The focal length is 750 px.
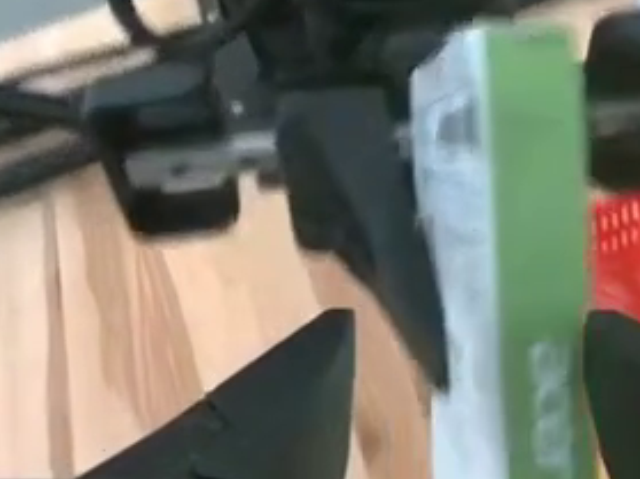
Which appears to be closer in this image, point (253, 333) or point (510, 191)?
point (510, 191)

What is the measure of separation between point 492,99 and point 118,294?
0.480m

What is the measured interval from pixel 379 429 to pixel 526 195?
0.370 metres

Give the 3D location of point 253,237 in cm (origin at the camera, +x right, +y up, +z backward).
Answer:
(-4.6, 0.2, -54.9)

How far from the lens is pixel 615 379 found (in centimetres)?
9.1

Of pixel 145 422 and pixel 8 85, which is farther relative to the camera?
pixel 8 85

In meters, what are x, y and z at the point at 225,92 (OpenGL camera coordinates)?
(-0.024, 0.038, -0.194)

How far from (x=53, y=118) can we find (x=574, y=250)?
0.520 meters

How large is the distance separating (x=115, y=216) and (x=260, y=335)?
16.3cm

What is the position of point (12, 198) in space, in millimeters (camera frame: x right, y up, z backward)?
(-244, 34, -624)

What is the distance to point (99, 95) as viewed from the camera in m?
0.194

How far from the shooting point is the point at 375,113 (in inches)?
7.31

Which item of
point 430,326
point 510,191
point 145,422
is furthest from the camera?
point 145,422

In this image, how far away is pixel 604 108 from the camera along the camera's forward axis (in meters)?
0.187

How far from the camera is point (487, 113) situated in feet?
0.358

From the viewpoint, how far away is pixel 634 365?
0.085m

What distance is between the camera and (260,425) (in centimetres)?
7.1

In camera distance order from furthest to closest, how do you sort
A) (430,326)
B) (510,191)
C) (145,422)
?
(145,422) > (430,326) > (510,191)

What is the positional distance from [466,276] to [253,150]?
0.086 m

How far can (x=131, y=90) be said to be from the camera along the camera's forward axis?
7.61 inches

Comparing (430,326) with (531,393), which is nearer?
(531,393)

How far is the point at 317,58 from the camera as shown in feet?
0.698

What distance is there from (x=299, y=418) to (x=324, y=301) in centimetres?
43.8
